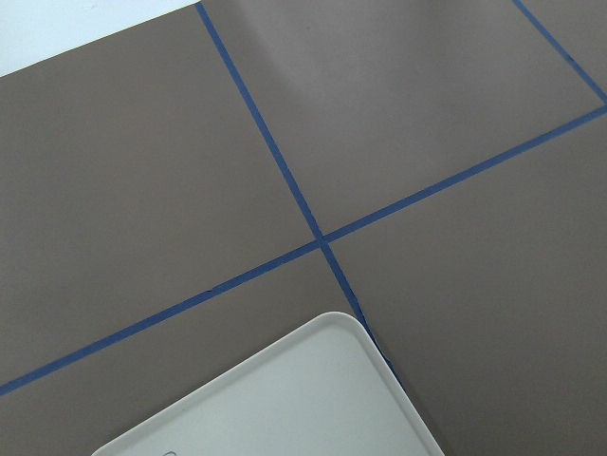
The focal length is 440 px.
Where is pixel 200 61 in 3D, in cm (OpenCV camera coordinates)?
(-13.8, -22.5, 58.7)

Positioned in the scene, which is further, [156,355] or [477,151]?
[477,151]

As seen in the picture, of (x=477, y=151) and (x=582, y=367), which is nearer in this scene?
(x=582, y=367)

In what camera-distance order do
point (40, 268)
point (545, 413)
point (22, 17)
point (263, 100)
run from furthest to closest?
point (22, 17) → point (263, 100) → point (40, 268) → point (545, 413)

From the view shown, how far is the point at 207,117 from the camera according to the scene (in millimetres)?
556

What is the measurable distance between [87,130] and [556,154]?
0.573 metres

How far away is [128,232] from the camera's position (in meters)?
0.505

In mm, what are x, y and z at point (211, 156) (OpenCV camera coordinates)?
(-113, -90, 536)

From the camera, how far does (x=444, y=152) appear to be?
1.729 feet

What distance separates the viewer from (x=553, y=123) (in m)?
0.536

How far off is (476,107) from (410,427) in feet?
1.245

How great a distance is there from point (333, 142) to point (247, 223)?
14.5cm

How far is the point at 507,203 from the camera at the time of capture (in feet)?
1.645

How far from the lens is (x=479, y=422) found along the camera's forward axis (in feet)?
1.389

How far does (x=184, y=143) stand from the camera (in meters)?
0.544

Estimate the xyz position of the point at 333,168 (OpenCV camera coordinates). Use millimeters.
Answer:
(35, -74, 525)

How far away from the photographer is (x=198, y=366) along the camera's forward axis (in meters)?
0.450

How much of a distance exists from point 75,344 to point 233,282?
176 mm

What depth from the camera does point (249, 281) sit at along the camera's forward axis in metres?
0.480

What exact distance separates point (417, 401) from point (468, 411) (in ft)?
0.159

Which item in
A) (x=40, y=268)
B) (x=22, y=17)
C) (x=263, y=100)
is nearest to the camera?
(x=40, y=268)

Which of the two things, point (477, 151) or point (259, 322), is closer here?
point (259, 322)

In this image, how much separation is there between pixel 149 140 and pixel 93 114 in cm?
8.7
